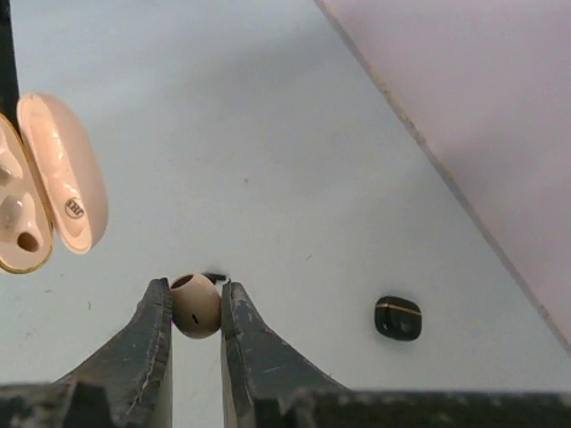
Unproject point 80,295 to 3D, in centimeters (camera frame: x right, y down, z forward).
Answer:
(-18.0, 7.1, 43.9)

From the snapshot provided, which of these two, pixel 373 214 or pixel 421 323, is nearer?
pixel 421 323

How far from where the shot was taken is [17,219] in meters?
0.16

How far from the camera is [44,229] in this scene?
0.525ft

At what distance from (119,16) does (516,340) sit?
592 mm

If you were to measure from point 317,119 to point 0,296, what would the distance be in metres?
0.41

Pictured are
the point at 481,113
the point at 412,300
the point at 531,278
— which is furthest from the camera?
the point at 531,278

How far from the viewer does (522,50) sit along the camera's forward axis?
0.60m

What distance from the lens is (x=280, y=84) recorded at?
637 millimetres

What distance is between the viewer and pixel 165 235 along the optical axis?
0.50m

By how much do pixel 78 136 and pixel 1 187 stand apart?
0.093ft

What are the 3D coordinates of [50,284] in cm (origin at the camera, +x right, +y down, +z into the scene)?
(-20.4, 6.1, 43.0)

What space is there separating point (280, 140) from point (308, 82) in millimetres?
99

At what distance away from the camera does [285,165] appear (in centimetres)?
59.7

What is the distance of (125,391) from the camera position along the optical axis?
7.1cm

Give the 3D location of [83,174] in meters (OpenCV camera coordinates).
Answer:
(-0.062, -0.012, 0.155)

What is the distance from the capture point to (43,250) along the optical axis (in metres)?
0.16

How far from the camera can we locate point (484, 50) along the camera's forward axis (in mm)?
622

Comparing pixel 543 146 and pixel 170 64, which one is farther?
pixel 543 146

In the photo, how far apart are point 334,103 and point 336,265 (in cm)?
21.0

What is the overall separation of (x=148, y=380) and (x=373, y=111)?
0.65m

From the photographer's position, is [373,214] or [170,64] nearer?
[170,64]

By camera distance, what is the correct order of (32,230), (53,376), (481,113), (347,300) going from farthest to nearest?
(481,113), (347,300), (53,376), (32,230)
